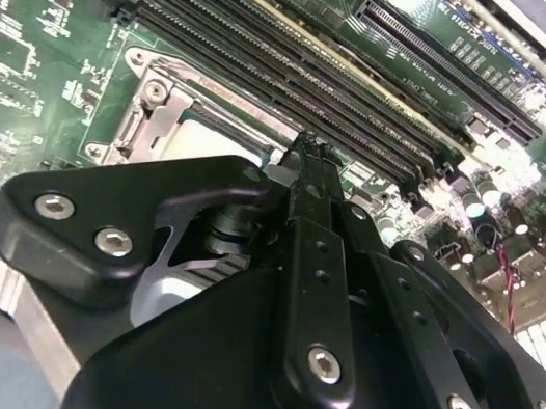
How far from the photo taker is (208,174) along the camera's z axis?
0.101 m

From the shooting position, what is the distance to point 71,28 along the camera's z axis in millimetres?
157

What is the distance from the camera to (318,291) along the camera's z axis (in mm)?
78

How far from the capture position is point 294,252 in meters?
0.086

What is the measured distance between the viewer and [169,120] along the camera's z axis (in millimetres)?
171

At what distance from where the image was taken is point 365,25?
5.69 inches

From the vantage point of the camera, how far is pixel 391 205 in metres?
0.200

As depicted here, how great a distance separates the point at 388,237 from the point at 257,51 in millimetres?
110

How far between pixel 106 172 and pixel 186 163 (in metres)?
0.021

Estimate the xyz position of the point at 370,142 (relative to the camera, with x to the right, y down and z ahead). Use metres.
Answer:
(0.041, -0.026, 0.174)

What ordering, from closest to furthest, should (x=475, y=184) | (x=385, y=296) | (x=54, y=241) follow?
(x=54, y=241) → (x=385, y=296) → (x=475, y=184)

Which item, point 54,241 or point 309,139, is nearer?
point 54,241

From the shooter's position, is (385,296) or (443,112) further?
(443,112)

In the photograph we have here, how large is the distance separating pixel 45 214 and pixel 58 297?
0.55 inches

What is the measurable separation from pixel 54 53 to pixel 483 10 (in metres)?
0.158

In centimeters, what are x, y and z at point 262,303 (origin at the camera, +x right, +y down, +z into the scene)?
(-0.2, 1.9, 7.9)

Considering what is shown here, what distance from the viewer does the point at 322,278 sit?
8.4 centimetres

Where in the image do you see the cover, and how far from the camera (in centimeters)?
(165,108), 16.7 centimeters
